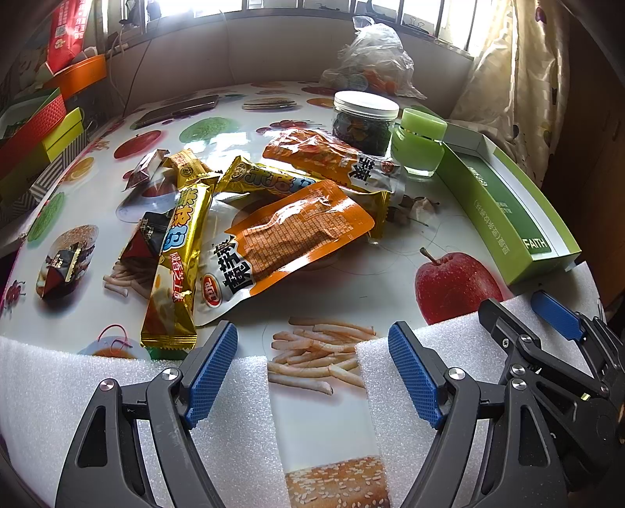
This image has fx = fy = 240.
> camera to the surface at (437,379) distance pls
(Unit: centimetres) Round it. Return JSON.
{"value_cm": 7}
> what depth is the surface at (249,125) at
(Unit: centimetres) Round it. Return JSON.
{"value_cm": 28}
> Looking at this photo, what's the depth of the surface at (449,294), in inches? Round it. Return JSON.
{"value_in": 6}
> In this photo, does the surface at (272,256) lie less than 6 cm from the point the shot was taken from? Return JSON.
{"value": false}
